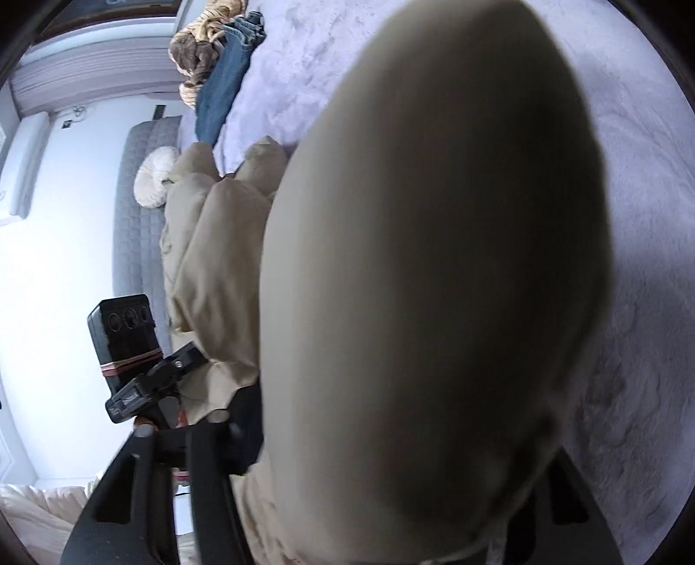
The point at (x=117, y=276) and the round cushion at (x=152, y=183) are 56 centimetres apart.
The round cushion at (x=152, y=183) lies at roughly 108 centimetres from the camera.
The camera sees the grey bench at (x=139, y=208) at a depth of 117 centimetres.
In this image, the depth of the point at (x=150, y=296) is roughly 118 centimetres.
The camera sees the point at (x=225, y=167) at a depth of 49 centimetres.
